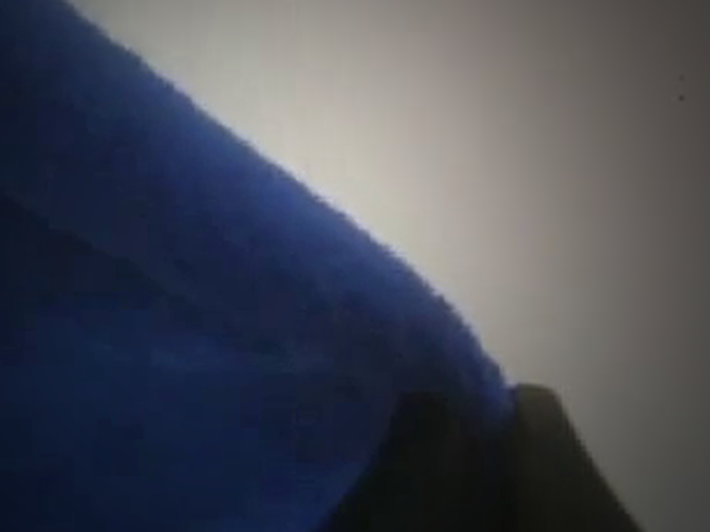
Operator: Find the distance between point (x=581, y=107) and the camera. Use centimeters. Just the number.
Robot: 29
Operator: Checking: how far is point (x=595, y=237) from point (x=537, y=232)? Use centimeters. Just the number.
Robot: 2
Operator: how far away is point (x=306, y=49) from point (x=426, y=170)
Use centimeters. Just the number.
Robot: 4
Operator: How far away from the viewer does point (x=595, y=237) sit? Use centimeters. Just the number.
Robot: 28
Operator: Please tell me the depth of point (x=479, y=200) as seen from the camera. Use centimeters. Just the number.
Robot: 26
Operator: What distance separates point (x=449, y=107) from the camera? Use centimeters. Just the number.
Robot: 27
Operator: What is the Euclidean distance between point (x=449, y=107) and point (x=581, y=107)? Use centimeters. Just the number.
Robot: 4
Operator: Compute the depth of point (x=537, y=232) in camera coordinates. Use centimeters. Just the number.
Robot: 27
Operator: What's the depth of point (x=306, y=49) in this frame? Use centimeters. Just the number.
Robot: 25
